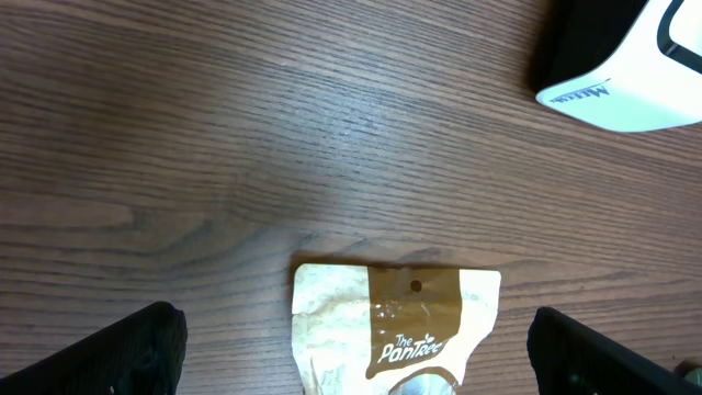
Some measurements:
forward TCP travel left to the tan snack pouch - 8.2 centimetres
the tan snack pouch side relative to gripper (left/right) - Right
